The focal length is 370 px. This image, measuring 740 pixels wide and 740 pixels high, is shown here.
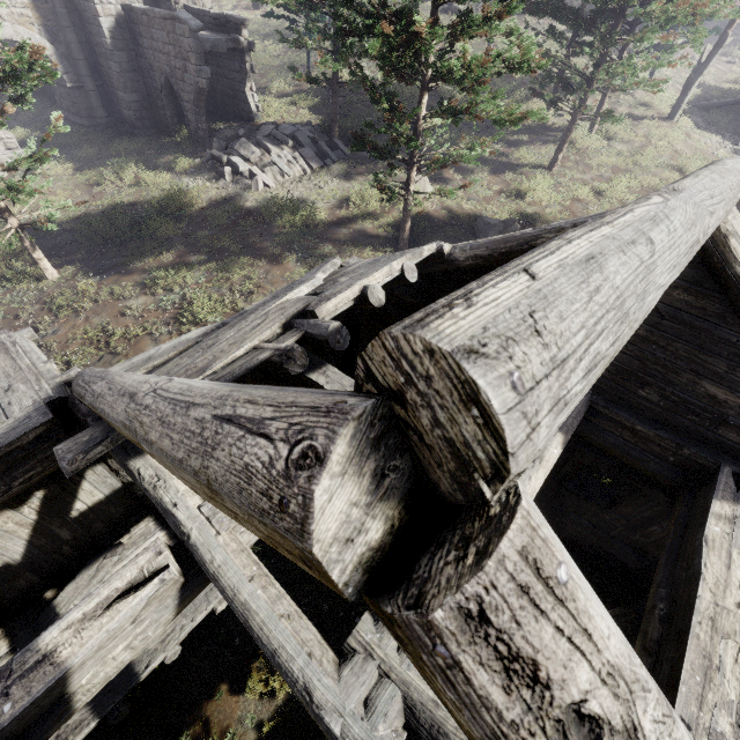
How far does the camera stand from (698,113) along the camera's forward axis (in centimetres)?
2452

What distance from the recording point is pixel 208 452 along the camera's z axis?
1165mm

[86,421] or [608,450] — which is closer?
[86,421]

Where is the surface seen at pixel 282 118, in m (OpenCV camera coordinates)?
(-4.80, -13.83, 20.34)

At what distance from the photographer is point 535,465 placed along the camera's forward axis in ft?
14.0

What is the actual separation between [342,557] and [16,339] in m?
7.18

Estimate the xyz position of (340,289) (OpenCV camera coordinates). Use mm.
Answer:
(-354, -965, 4441)

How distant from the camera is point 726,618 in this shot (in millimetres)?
3283

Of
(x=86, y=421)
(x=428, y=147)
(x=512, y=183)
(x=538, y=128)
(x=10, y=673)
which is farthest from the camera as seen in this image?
(x=538, y=128)

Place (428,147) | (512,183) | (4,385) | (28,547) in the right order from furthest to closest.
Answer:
(428,147), (512,183), (28,547), (4,385)

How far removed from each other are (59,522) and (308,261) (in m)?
9.52

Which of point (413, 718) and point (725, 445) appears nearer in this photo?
point (413, 718)

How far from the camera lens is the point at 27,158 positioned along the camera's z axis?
10375mm

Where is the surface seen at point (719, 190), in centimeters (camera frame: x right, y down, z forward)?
(204, -105, 216)

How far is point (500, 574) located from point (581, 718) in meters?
0.32

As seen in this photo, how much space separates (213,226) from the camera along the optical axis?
14.0 m

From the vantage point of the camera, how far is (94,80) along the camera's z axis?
1997cm

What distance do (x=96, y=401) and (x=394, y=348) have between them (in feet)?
10.2

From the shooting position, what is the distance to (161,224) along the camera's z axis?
14086 millimetres

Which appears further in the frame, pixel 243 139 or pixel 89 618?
pixel 243 139

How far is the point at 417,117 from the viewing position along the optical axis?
10.5m

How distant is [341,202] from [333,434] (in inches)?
630

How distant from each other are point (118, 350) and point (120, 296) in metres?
2.32
